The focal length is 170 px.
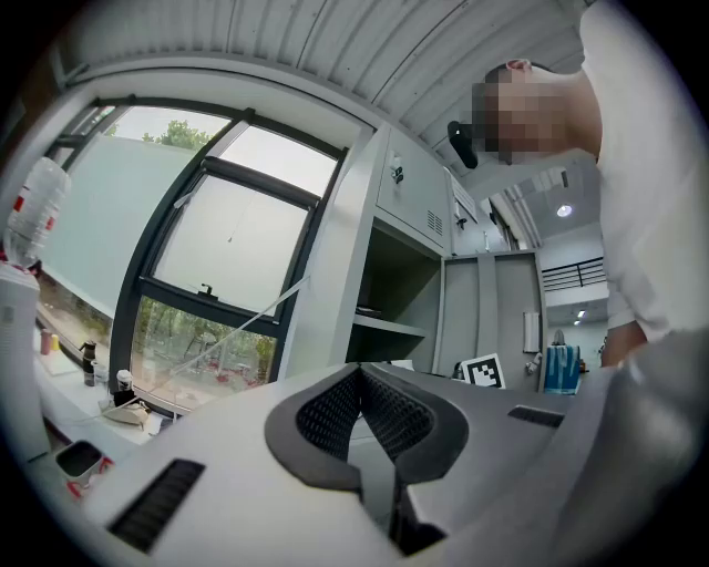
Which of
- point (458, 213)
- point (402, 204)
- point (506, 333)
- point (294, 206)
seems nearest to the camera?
point (506, 333)

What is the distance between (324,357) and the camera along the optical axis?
0.27m

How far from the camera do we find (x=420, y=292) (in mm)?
503

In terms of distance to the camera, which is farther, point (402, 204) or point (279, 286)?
point (279, 286)

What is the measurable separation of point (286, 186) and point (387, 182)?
0.87 metres

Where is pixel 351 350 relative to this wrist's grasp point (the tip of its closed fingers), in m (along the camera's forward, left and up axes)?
(0.580, 0.025, -0.240)

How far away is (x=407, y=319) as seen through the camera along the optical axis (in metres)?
0.52

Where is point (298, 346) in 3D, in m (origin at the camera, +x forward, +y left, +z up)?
(0.477, 0.174, -0.194)

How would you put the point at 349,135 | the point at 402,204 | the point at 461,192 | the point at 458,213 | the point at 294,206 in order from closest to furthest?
the point at 402,204
the point at 458,213
the point at 461,192
the point at 294,206
the point at 349,135

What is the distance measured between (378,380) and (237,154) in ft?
5.02

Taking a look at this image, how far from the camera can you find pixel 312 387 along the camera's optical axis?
0.07m

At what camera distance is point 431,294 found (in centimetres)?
46.1

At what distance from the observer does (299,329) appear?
1.755ft

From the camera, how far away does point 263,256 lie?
872 millimetres

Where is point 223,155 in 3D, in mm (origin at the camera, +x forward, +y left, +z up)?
(823, 938, 903)

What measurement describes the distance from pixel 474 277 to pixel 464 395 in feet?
1.36

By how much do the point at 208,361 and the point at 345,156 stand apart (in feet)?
5.90

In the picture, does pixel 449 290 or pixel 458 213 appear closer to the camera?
pixel 449 290

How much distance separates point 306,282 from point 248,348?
0.53m

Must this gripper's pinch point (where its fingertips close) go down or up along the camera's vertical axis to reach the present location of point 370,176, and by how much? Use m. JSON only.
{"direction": "up", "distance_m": 0.313}

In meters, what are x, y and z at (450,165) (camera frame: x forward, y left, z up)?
(1.501, -1.062, 1.318)

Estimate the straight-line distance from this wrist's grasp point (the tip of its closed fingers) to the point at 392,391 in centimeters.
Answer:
3.7

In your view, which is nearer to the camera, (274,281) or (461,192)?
(461,192)

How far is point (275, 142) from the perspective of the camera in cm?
103.1

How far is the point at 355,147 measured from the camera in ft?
3.30

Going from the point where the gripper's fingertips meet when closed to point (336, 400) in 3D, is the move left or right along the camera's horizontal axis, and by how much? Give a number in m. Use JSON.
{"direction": "left", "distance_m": 0.018}

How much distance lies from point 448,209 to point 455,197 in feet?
0.37
